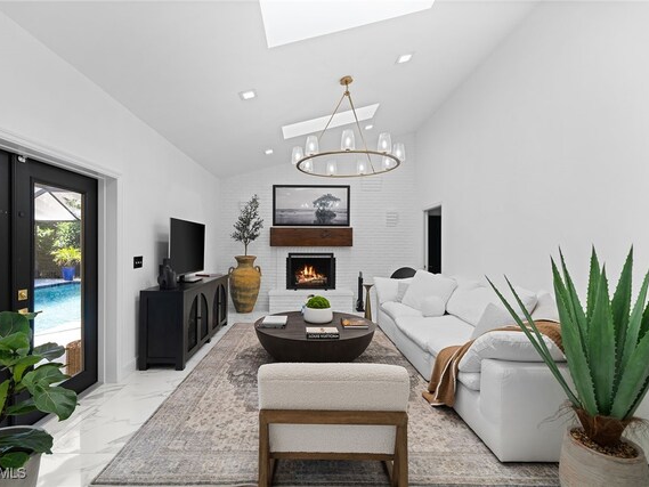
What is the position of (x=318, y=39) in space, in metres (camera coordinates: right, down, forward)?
(-0.05, -1.63, 2.85)

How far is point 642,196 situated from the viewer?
216 cm

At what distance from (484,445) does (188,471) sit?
1.68 metres

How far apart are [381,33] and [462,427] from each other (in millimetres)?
3076

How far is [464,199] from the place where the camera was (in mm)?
4489

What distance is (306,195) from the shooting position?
6480 millimetres

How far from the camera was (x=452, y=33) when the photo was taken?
3330mm

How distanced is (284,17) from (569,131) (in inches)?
90.6

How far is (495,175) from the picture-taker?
12.4 feet

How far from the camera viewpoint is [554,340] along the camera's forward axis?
205cm

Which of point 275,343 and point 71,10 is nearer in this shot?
point 71,10

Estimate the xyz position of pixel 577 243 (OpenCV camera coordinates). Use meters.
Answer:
(1.84, 0.00, 2.67)

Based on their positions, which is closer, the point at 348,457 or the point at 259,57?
the point at 348,457

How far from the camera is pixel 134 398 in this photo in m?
2.72

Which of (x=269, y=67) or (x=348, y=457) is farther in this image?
(x=269, y=67)

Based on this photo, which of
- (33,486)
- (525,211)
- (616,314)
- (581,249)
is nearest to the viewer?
(33,486)

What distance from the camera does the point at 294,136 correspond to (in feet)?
17.0

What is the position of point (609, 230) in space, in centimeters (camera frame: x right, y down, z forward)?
(186, -8, 240)

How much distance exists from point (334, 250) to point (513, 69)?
3.90 metres

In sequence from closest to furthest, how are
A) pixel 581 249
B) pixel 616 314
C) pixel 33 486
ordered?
pixel 33 486, pixel 616 314, pixel 581 249

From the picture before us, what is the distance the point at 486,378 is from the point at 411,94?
3.72 metres

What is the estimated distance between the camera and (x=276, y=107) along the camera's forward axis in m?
3.90

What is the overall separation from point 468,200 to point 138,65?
3.68m
